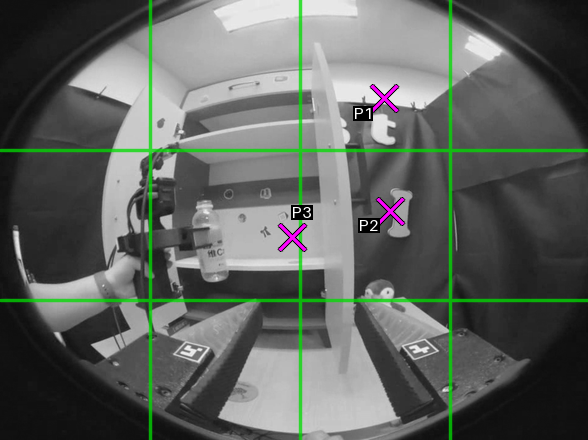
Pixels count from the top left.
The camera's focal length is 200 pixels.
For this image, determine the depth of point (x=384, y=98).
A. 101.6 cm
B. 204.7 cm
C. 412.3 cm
A
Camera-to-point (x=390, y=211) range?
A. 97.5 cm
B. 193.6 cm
A
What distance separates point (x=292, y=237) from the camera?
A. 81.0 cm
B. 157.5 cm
A
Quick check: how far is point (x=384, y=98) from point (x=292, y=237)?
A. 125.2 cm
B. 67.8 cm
A
